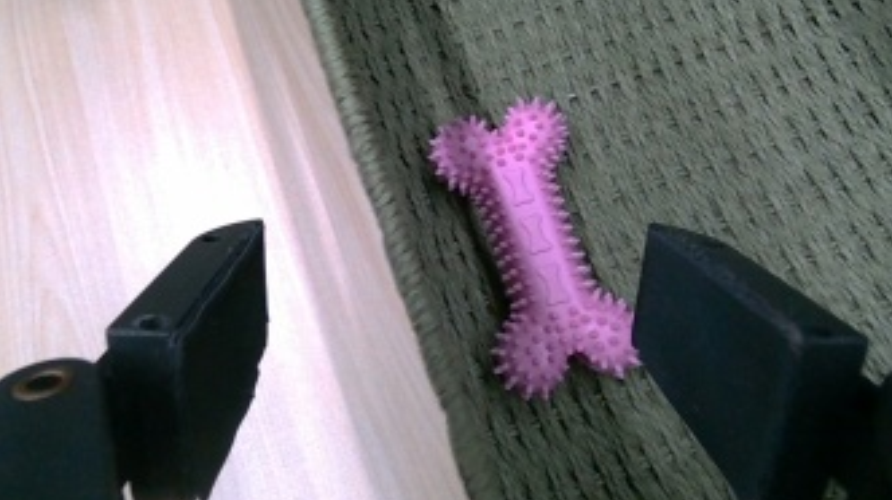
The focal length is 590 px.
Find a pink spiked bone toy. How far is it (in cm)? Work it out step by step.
Location: (495, 165)
Edge pixels: (499, 131), (568, 360)
Apparent size = sqrt((568 - 499)^2 + (360 - 131)^2) = 239 px
True size ≈ 9.4 cm
Depth = focal length * true size / apparent size = 590 * 9.4 / 239 = 23.2 cm
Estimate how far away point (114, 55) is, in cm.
31.4
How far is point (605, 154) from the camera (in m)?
0.265
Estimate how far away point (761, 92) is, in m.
0.263
